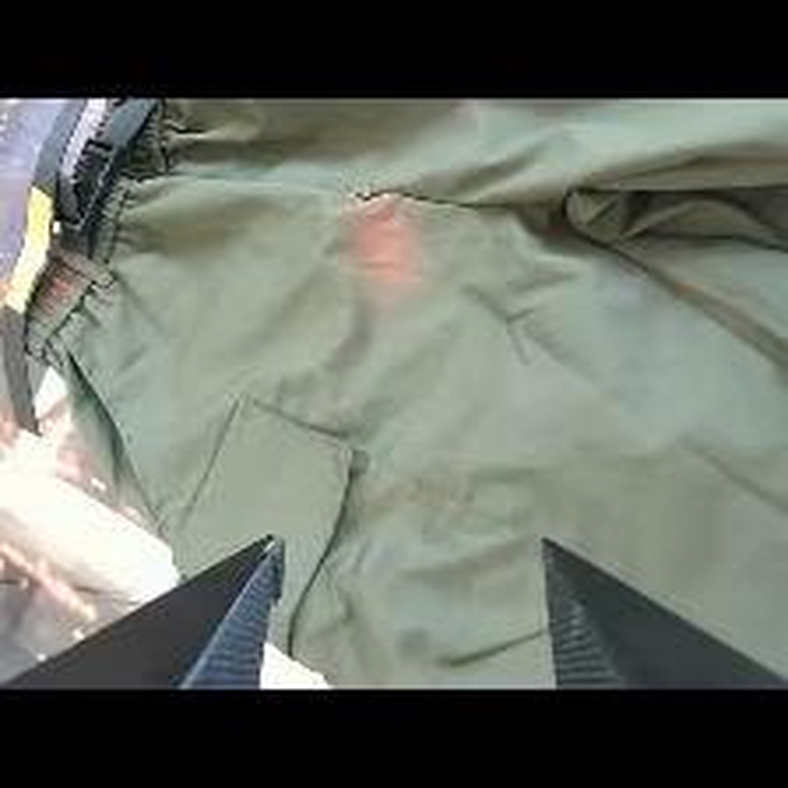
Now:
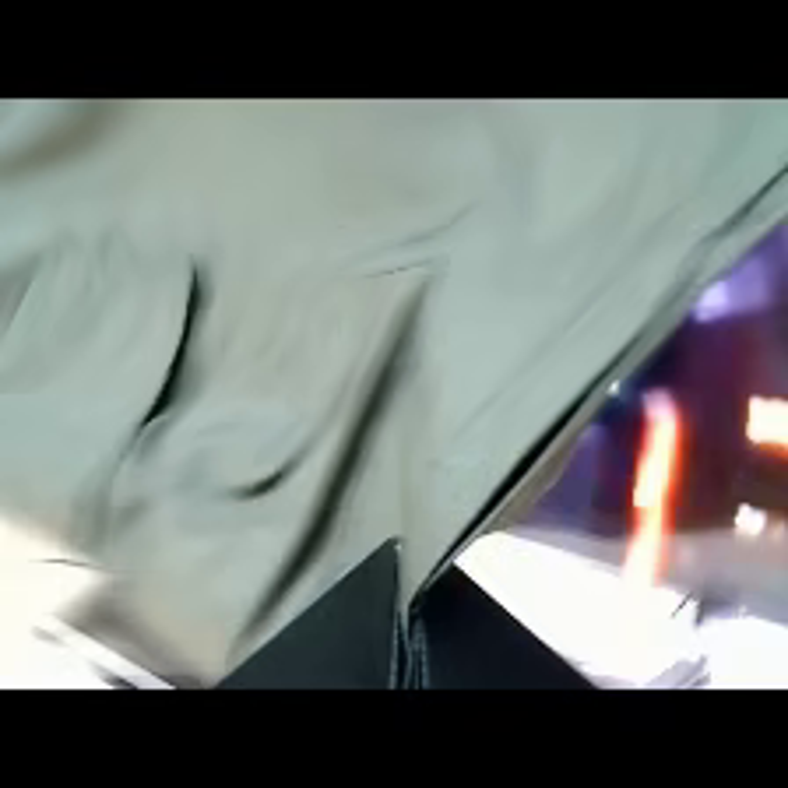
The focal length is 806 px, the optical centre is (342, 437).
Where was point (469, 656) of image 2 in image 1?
on the gripper
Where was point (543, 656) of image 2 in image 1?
on the gripper
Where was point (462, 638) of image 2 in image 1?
on the gripper
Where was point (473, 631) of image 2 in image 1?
on the gripper
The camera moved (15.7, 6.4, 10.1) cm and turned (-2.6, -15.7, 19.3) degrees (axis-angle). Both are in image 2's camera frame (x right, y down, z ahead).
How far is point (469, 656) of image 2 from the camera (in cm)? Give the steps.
Same point in image 1: it moves with the camera, so can't triangulate
Estimated depth ≈ 11.2 cm
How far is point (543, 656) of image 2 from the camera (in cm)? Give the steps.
Same point in image 1: it moves with the camera, so can't triangulate
Estimated depth ≈ 11.2 cm
